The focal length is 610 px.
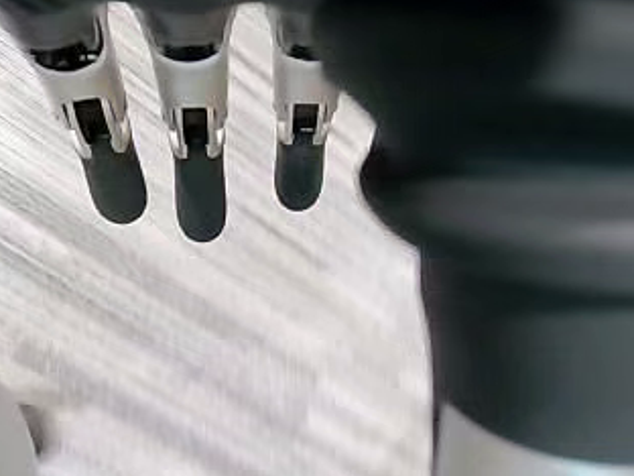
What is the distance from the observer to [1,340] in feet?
1.676

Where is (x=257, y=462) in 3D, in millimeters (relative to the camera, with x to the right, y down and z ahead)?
(-60, 233, 613)

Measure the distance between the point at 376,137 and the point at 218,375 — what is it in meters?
0.581

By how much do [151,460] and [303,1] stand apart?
1.841 ft

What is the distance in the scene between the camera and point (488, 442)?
6.8 centimetres

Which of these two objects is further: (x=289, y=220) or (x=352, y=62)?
(x=289, y=220)

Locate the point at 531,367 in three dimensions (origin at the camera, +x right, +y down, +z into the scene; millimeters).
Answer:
(21, 13, 63)

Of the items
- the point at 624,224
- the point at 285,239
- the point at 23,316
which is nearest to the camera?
the point at 624,224

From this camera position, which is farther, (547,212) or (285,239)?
(285,239)

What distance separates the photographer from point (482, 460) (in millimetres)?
69

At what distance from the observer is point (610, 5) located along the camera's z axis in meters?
0.049

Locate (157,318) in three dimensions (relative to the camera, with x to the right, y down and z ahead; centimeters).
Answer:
(-16.1, 8.0, 60.2)

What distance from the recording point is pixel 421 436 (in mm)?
742

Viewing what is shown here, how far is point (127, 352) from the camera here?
57.3 centimetres

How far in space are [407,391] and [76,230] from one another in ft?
1.412

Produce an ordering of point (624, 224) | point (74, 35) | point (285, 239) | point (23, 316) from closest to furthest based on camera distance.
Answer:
1. point (624, 224)
2. point (74, 35)
3. point (23, 316)
4. point (285, 239)

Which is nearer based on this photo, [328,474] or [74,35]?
[74,35]

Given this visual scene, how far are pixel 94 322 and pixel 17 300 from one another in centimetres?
7.4

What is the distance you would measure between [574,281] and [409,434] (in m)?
0.719

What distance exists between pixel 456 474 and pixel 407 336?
71.6 cm

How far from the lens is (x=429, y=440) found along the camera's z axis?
74.6 centimetres

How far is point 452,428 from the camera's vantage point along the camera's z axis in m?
0.072

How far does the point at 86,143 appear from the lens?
0.130 m
